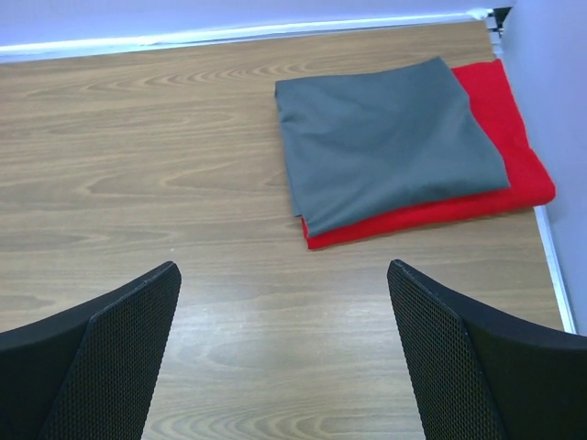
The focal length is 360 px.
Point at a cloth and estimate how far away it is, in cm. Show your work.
Location: (380, 142)
Opposite edges: (286, 161), (472, 114)
Size in pixels = √((472 - 286)² + (161 - 114)²) = 192 px
Actual size ≈ 20.8 cm
Distance = focal length · actual size / size in pixels = 360 · 20.8 / 192 = 39.0 cm
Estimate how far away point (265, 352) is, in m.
0.380
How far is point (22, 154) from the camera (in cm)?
50.8
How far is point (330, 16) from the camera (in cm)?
53.5
